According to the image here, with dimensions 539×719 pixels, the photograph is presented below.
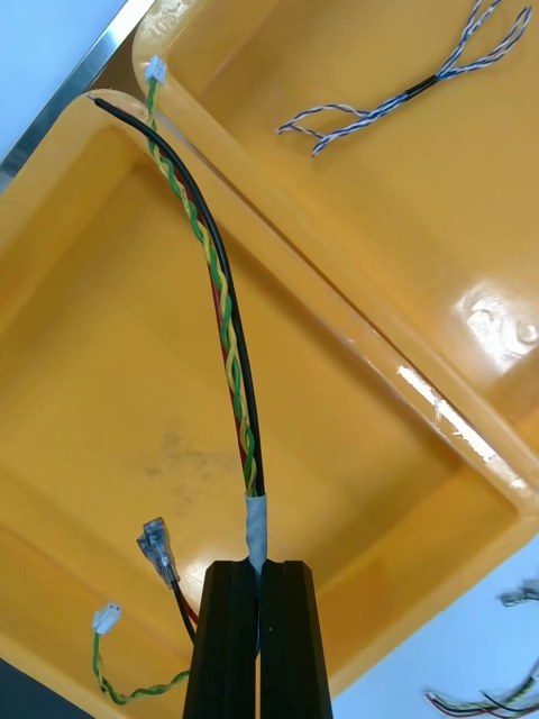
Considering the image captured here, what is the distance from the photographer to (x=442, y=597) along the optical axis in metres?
0.271

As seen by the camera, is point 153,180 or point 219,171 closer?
point 219,171

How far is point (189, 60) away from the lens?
217 mm

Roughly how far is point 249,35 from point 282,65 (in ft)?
0.079

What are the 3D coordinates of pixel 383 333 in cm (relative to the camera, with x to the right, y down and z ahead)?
(6.4, -1.3, 22.9)

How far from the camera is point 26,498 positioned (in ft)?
1.057

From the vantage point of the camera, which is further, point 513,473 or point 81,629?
point 81,629

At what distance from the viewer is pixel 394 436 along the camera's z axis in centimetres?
31.6

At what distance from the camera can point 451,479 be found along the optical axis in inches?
12.64

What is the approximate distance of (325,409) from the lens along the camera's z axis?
0.309 m

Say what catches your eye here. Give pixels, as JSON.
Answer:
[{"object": "twisted red-and-yellow cable", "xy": [225, 325]}]

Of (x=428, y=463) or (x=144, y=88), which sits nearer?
(x=144, y=88)

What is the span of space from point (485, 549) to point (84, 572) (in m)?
0.286

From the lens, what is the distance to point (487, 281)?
288 mm

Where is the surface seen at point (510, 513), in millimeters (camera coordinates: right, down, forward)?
(151, 94, 265)

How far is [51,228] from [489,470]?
280 mm

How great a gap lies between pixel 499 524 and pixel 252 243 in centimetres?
22.2

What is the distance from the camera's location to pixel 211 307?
0.290 metres
